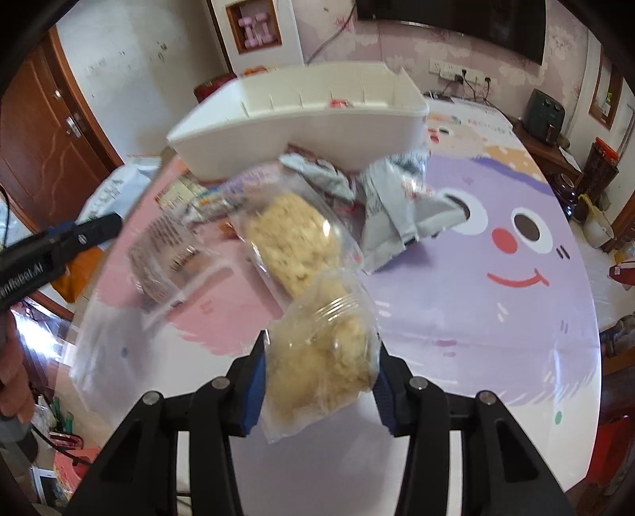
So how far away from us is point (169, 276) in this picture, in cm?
It's roughly 18.5 centimetres from the lens.
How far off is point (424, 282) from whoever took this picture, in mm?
186 millimetres from the camera.
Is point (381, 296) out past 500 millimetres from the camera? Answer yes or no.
No
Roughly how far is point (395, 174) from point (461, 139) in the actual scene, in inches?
I'd say 9.8 inches.
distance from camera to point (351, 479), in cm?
About 12.1 centimetres.
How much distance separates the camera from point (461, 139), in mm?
Maybe 285 millimetres.
